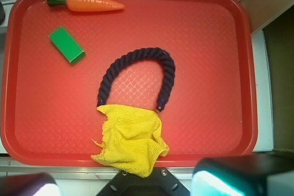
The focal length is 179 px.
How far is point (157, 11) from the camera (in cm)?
29.5
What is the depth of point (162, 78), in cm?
28.6
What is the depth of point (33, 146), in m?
0.281
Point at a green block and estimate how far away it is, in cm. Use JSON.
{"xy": [66, 44], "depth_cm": 27.6}
